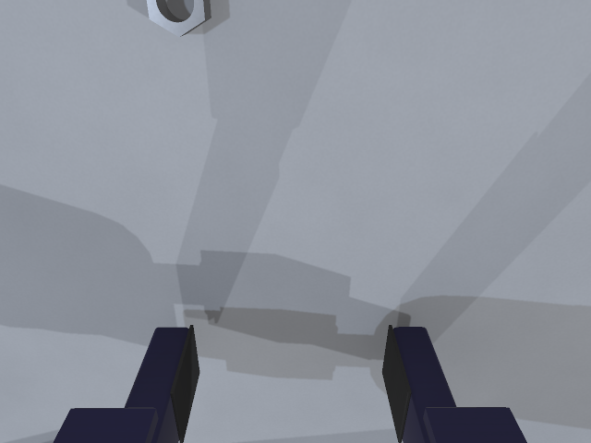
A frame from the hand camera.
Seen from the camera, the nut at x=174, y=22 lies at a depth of 9.9 centimetres.
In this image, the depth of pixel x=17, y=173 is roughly 12.8 centimetres.
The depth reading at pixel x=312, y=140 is 11.8 centimetres.
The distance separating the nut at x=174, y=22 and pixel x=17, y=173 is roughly 6.9 centimetres.
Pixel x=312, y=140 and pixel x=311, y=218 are 2.4 centimetres apart.
